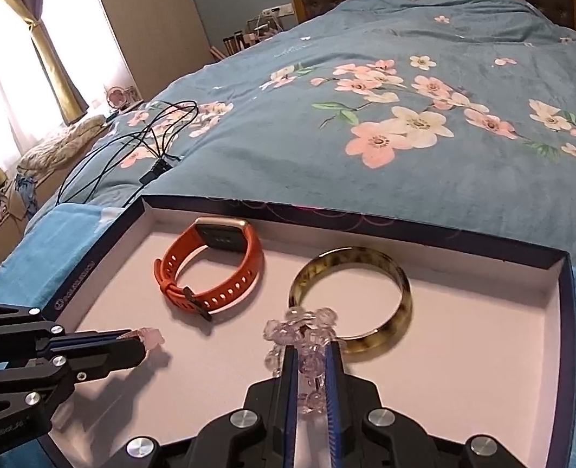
The spot at pixel (569, 224) further away than the spot at pixel (34, 337)?
A. No
B. Yes
Answer: B.
Between the spot at pixel (83, 102) and the spot at pixel (311, 65), which is nearer the lens?
A. the spot at pixel (311, 65)
B. the spot at pixel (83, 102)
Answer: A.
Which is further into the scene, the spot at pixel (237, 39) or the spot at pixel (155, 463)?
A. the spot at pixel (237, 39)
B. the spot at pixel (155, 463)
Answer: A.
How far off is the spot at pixel (62, 145) from whoever took this picture?
A. 269.1 centimetres
B. 172.1 centimetres
Answer: B.
Any idea how far the spot at pixel (155, 463) is from the spot at pixel (34, 337)?
A. 22.2 centimetres
B. 13.4 centimetres
C. 36.7 centimetres
D. 60.6 centimetres
Answer: B.
If I drew a straight line from the spot at pixel (83, 102) to the spot at pixel (311, 65), how long would it be?
A. 210.5 centimetres
B. 462.8 centimetres
Answer: A.
What is the distance between the spot at pixel (62, 145) and the spot at pixel (237, 39), measured point to point?
A. 136.3 centimetres
B. 13.0 centimetres
C. 62.3 centimetres
D. 28.4 centimetres
Answer: A.
